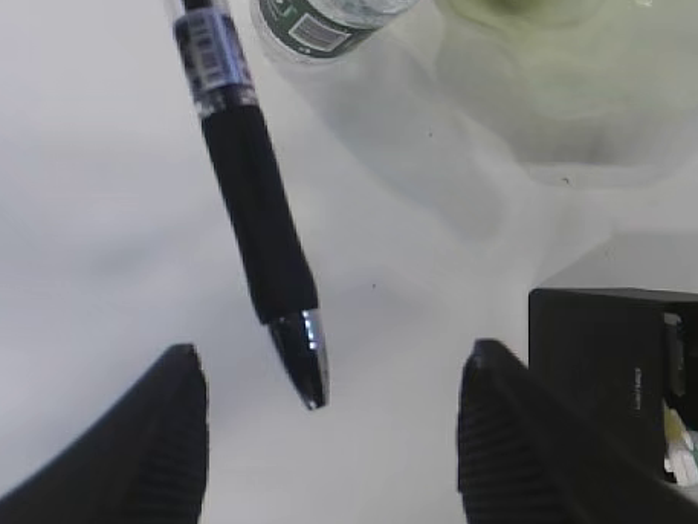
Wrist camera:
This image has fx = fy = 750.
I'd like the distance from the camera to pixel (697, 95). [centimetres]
39.3 cm
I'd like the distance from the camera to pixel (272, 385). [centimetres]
37.3 cm
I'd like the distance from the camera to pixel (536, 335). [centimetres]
41.0 cm
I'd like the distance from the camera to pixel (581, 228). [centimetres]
43.0 cm
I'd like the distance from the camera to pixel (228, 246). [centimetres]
36.5 cm
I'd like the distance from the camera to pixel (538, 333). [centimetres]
40.9 cm
